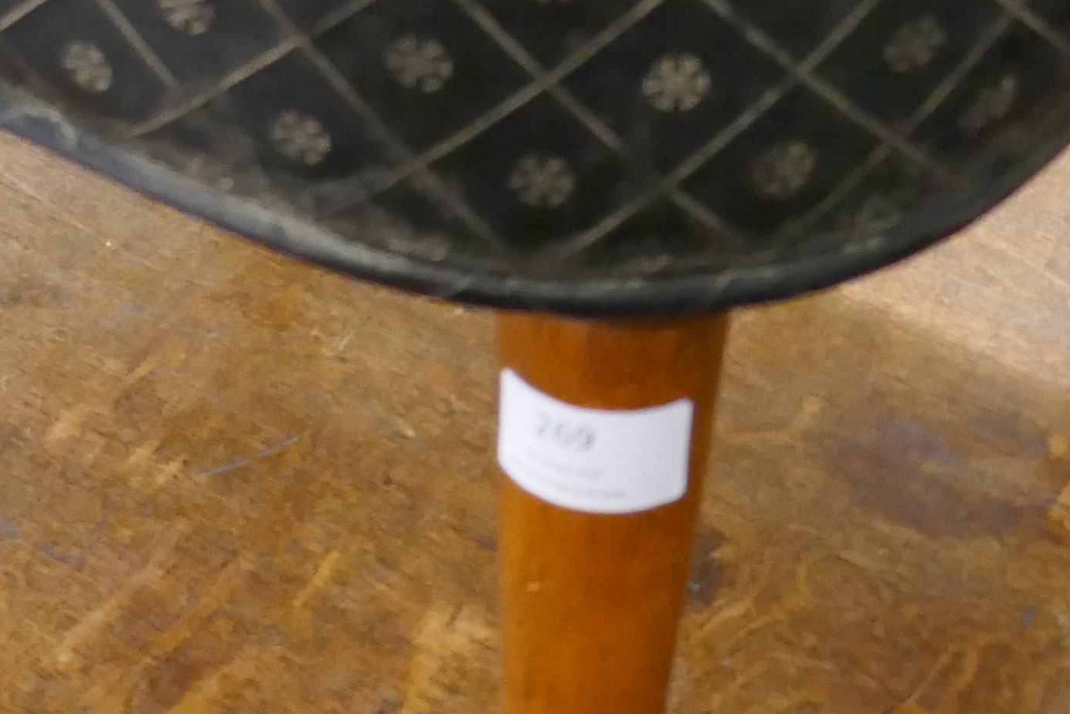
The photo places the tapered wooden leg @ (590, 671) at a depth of 82 centimeters.
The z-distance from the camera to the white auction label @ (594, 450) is 80 centimeters.
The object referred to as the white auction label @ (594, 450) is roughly 4 centimeters long.
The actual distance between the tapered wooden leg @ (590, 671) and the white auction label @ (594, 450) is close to 6 centimeters.
